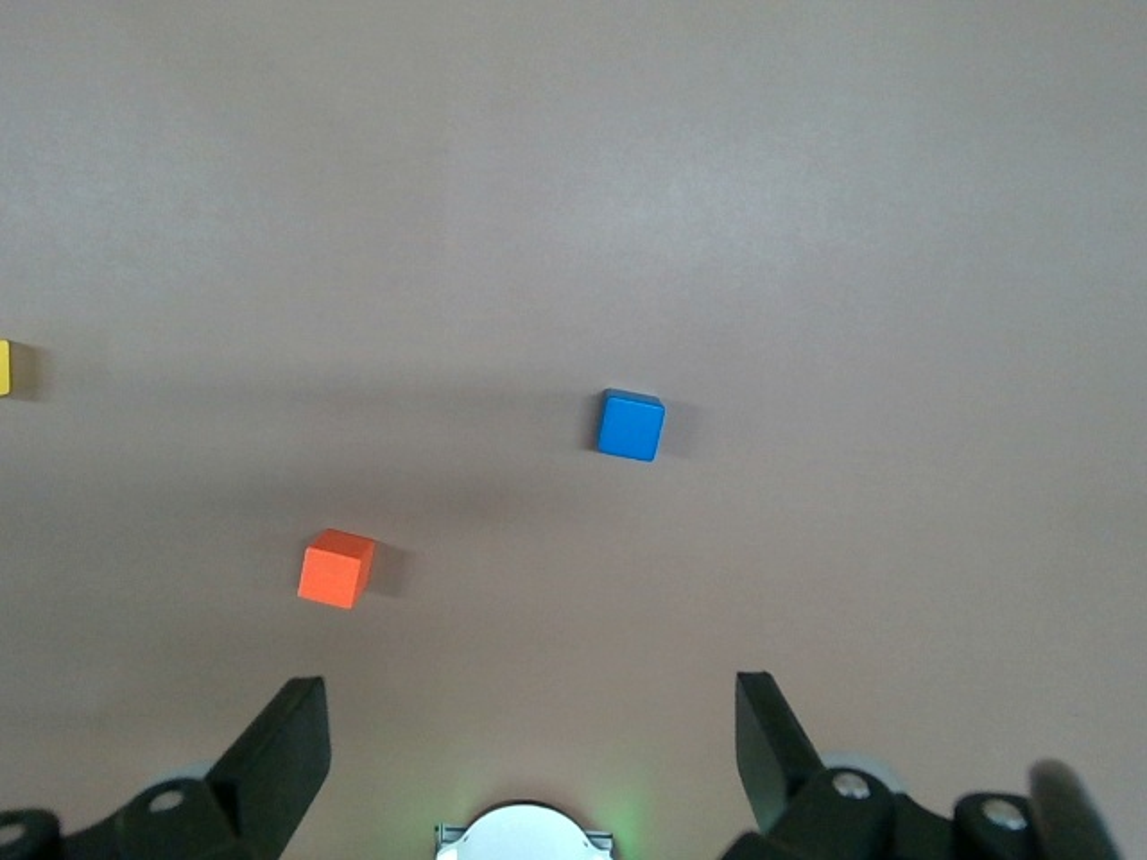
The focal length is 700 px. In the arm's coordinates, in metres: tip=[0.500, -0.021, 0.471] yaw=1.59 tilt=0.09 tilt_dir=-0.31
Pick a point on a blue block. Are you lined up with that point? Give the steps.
Blue block: pixel (631, 416)
Going straight down, the gripper lands at: (576, 393)
Offset right in the image ≈ 0.048 m
Offset up in the image ≈ -0.013 m
Image right, in the arm's axes = (cos(yaw), sin(yaw)) = (cos(1.59), sin(1.59)) = (-0.019, 1.000)
Image up, in the arm's axes = (-sin(yaw), cos(yaw)) = (-1.000, -0.019)
Move = offset right × image right + offset up × image up = 0.048 × (-0.019, 1.000) + (-0.013) × (-1.000, -0.019) = (0.012, 0.048) m
Goal = tip + move = (0.500, -0.021) + (0.012, 0.048) = (0.512, 0.027) m
Length of the move = √(0.012² + 0.048²) = 0.049 m
Lined up (within 0.02 m)? 0.049 ≥ 0.02, so no
